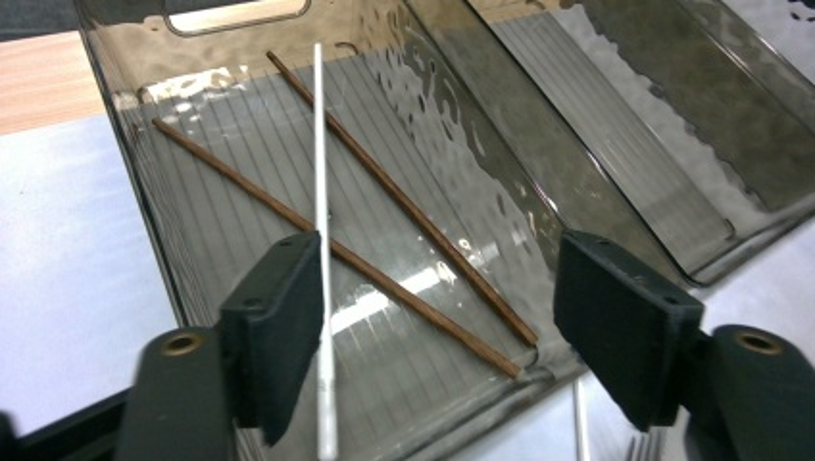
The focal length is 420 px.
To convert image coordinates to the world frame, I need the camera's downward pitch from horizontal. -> ~62°
